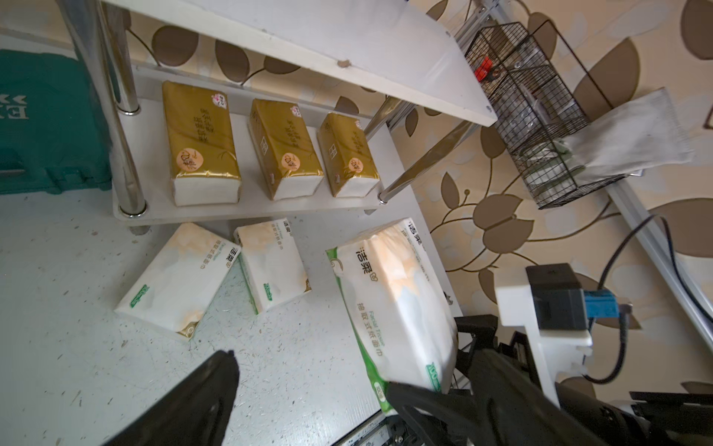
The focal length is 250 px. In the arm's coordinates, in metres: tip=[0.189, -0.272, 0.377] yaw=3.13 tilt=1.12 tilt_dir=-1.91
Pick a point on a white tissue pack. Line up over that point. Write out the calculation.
White tissue pack: pixel (392, 293)
Going straight down, the gripper lands at: (212, 380)
Offset right in the image ≈ 0.066 m
Offset up in the image ≈ 0.049 m
Image right, in the arm's axes = (cos(yaw), sin(yaw)) = (cos(3.13), sin(3.13)) = (-1.000, 0.012)
Image up, in the arm's axes = (-sin(yaw), cos(yaw)) = (-0.012, -1.000)
Move = offset right × image right + offset up × image up = 0.066 × (-1.000, 0.012) + 0.049 × (-0.012, -1.000) = (-0.067, -0.048) m
Goal = tip + move = (0.189, -0.272) + (-0.067, -0.048) = (0.122, -0.320) m
Distance to move = √((-0.067)² + (-0.048)²) = 0.082 m
Already lined up (within 0.02 m)? 0.082 ≥ 0.02, so no
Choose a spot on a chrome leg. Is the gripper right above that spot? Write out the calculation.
Chrome leg: pixel (80, 14)
Going straight down, the gripper lands at: (212, 380)
Offset right in the image ≈ -0.157 m
Offset up in the image ≈ 0.165 m
Image right, in the arm's axes = (cos(yaw), sin(yaw)) = (cos(3.13), sin(3.13)) = (-1.000, 0.012)
Image up, in the arm's axes = (-sin(yaw), cos(yaw)) = (-0.012, -1.000)
Move = offset right × image right + offset up × image up = -0.157 × (-1.000, 0.012) + 0.165 × (-0.012, -1.000) = (0.155, -0.167) m
Goal = tip + move = (0.189, -0.272) + (0.155, -0.167) = (0.344, -0.439) m
Distance to move = √(0.155² + (-0.167)²) = 0.228 m
Lined up (within 0.02 m)? 0.228 ≥ 0.02, so no
